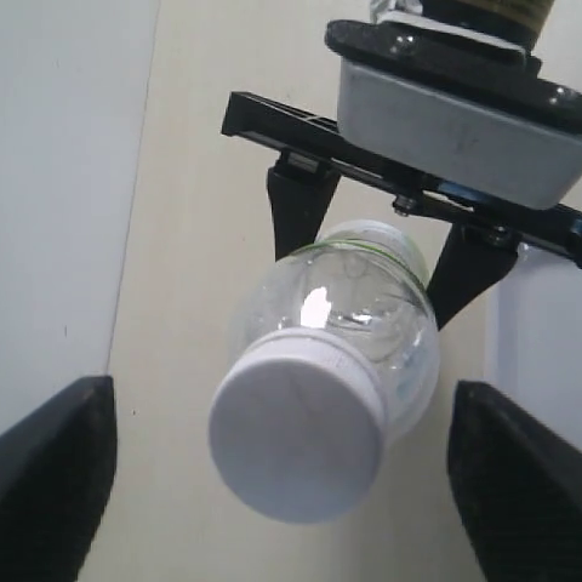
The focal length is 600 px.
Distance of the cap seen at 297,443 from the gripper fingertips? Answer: Around 4 mm, I'd say.
